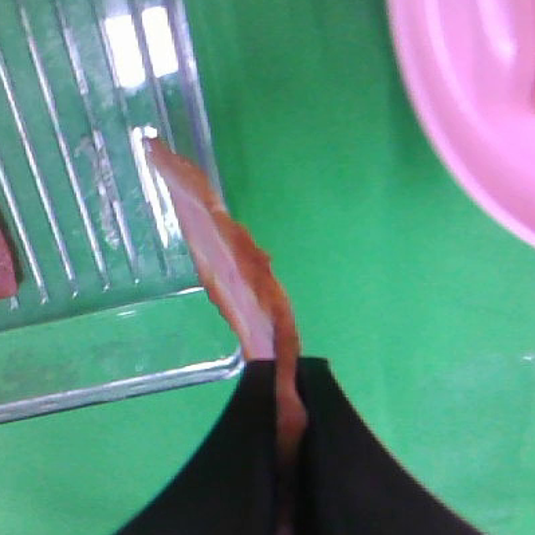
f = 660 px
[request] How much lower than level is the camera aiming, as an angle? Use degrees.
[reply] 64
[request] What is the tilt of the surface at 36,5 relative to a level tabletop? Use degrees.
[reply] 0
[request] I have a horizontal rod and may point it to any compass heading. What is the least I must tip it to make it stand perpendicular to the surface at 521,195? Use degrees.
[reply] 31
